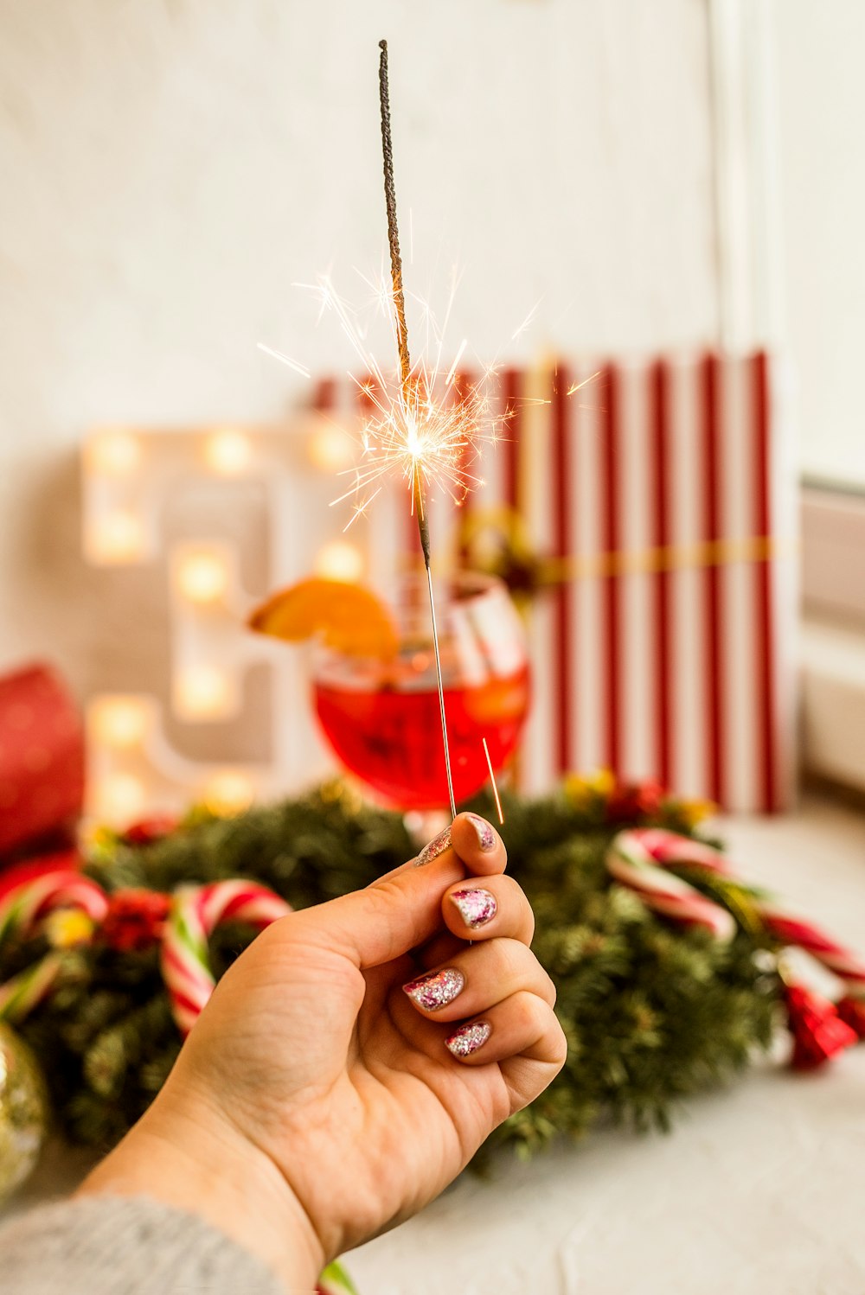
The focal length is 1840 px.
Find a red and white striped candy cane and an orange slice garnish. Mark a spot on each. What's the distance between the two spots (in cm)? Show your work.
Red and white striped candy cane: pixel (195, 935), depth ≈ 73.7 cm
Orange slice garnish: pixel (329, 616), depth ≈ 77.7 cm
Gap across the image ≈ 13.8 cm
Depth gap = 77.7 - 73.7 = 4.0 cm
Distance = sqrt(gap across the image^2 + depth gap^2) = sqrt(13.8^2 + 4.0^2) = 14.4 cm
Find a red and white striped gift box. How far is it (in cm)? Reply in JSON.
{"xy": [646, 570], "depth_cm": 120.9}
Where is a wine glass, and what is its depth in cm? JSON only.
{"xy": [408, 694], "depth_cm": 81.4}
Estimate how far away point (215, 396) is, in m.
1.268
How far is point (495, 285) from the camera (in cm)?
127.0
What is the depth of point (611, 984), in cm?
75.4
